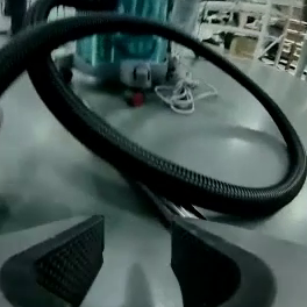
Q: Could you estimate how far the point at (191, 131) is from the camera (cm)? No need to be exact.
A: That's 41 cm.
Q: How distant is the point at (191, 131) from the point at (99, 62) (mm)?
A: roughly 309 mm
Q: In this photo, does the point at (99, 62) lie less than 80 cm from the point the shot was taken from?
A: yep
